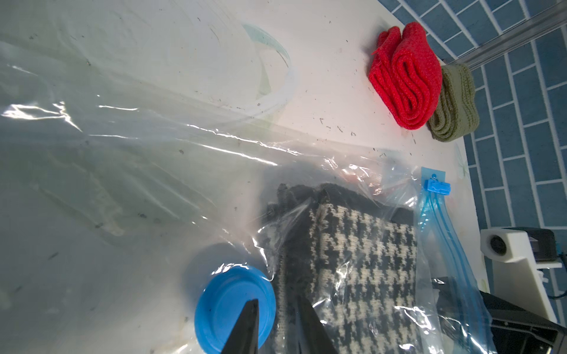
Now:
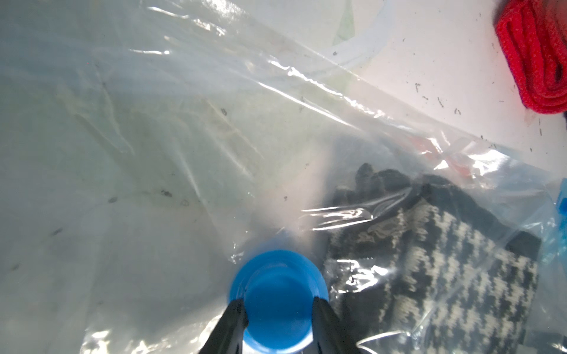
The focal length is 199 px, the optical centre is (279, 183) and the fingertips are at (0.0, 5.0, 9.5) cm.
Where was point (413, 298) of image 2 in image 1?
[328, 268]
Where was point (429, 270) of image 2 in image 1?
[335, 246]
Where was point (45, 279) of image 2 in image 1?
[43, 294]
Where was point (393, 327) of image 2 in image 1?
[320, 292]
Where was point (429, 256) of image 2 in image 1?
[333, 237]
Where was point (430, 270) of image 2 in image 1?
[336, 247]
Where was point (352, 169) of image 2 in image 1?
[276, 186]
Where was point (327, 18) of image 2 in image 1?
[250, 82]
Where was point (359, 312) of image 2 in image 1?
[297, 288]
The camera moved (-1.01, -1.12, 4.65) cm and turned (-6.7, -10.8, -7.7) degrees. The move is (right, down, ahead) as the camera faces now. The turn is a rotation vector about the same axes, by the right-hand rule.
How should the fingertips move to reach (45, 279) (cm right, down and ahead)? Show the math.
Match in image 1: (43, 294)
Lens distortion: small
Without the rotation = (43, 294) rotated by (6.7, 10.8, 7.7) degrees = (116, 227)
Disparity in x = 116 - 45 = 71 px
Pixels from centre = 116 - 279 = -163 px
Depth = (focal length * move right - pixels from centre * move ahead) / disparity = (199 * (-1.01) - (-163) * 4.65) / 71 = (-200.99 - (-757.95)) / 71 = 556.96 / 71 = 7.8 cm
Right of the camera ≈ -9.2 cm
Down from the camera ≈ 3.5 cm
From the fingertips = (right, down, depth) - fingertips = (-9.2, 3.5, 7.8) - (0.0, 5.0, 9.5) = (-9.2, -1.5, -1.7) cm
Would closing now pinch that exact spot? no
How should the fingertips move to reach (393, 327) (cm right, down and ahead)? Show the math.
Match in image 1: (320, 292)
Lens distortion: small
Without the rotation = (320, 292) rotated by (6.7, 10.8, 7.7) degrees = (344, 275)
Disparity in y = 275 - 327 = -52 px
Pixels from centre = 275 - 183 = 92 px
Depth = (focal length * move down - pixels from centre * move ahead) / disparity = (199 * (-1.12) - 92 * 4.65) / (-52) = (-222.88 - 427.8) / (-52) = -650.68 / (-52) = 12.5 cm
Right of the camera ≈ 7.2 cm
Down from the camera ≈ 8.5 cm
From the fingertips = (right, down, depth) - fingertips = (7.2, 8.5, 12.5) - (0.0, 5.0, 9.5) = (7.2, 3.5, 3.0) cm
Would closing now pinch that exact spot? no
